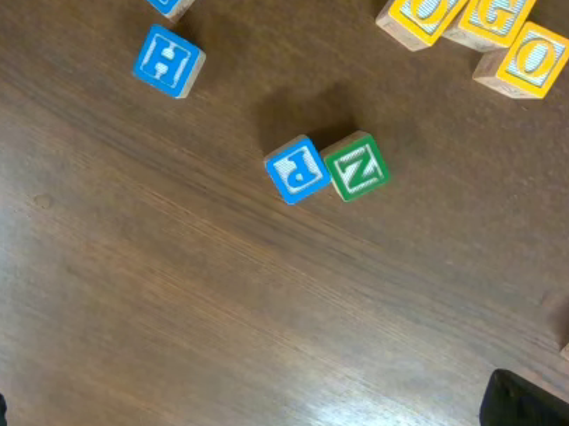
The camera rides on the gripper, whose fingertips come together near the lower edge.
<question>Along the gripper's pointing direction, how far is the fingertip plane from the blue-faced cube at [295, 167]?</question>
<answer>Close to 190 mm.</answer>
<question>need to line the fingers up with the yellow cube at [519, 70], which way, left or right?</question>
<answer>Going by the photo, right.</answer>
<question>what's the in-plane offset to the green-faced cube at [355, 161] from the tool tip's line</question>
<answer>Roughly 73 mm right and 0 mm up.</answer>
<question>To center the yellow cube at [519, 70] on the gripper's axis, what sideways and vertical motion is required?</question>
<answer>It's 156 mm right and 50 mm up in the gripper's frame.</answer>
